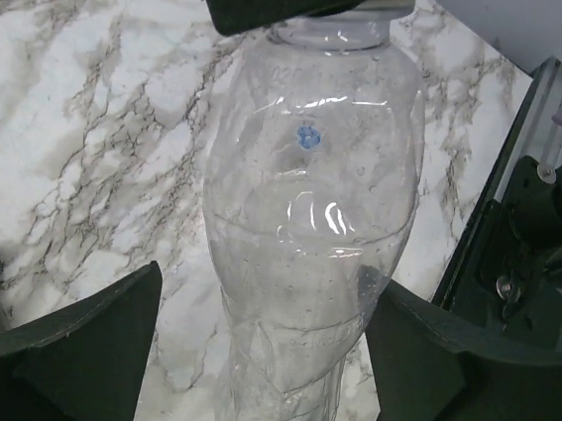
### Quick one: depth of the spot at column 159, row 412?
11.1 inches

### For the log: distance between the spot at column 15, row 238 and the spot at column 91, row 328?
10.3 inches

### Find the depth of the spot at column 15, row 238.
11.6 inches

